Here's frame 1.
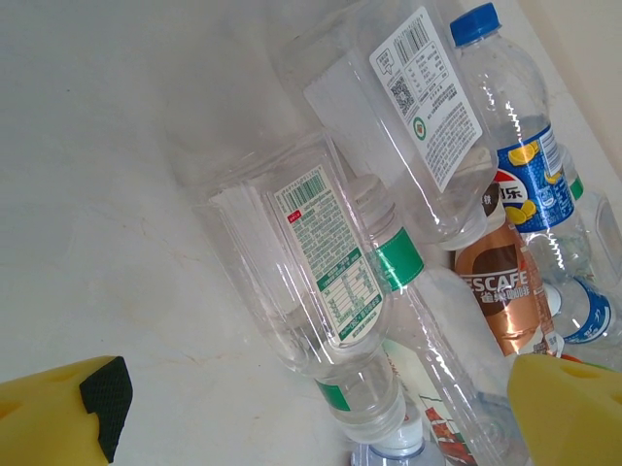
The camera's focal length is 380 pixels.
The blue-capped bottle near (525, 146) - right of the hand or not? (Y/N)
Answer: Y
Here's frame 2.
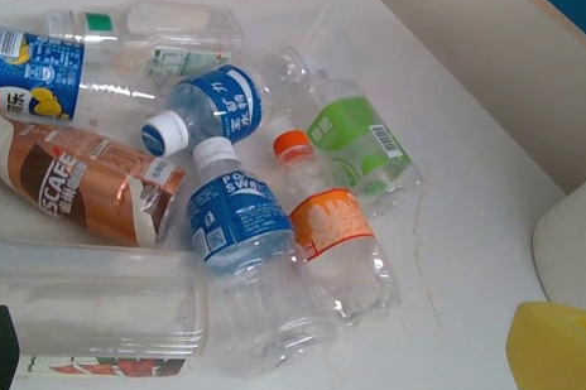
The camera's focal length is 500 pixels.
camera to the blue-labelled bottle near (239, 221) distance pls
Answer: around 12.2 in
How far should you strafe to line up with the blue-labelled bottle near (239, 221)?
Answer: 0.4 in left
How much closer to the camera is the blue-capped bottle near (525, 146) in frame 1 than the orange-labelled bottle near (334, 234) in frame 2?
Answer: 2.5 in
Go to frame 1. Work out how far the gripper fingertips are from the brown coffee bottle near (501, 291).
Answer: around 8.5 in
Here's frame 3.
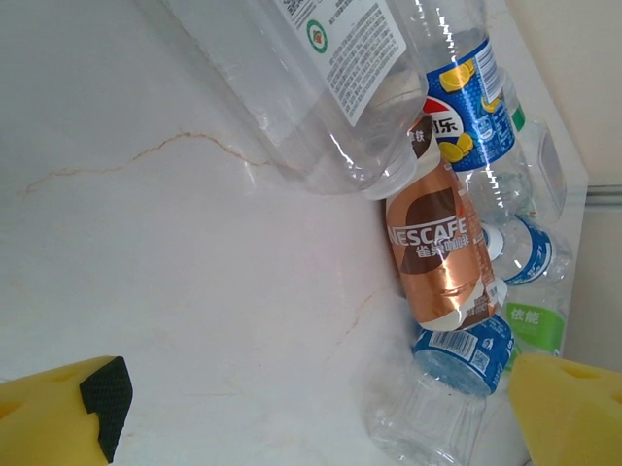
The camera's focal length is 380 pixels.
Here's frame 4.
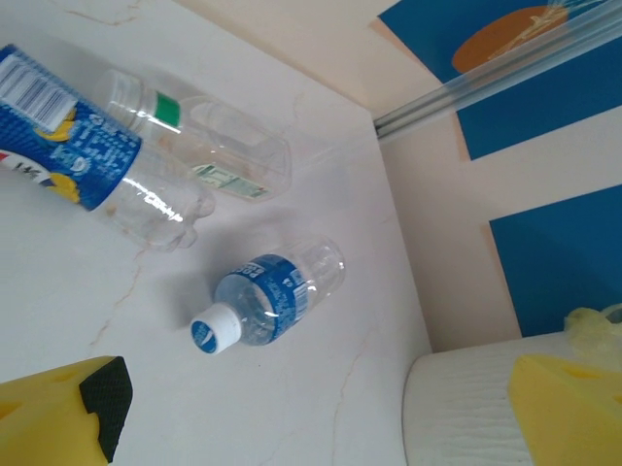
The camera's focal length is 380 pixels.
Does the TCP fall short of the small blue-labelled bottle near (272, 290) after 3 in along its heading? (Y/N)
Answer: Y
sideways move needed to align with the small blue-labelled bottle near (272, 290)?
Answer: 1.2 in left
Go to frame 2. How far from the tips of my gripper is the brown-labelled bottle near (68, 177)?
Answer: around 8.9 in
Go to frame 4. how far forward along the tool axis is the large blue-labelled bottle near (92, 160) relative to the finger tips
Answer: around 5.3 in
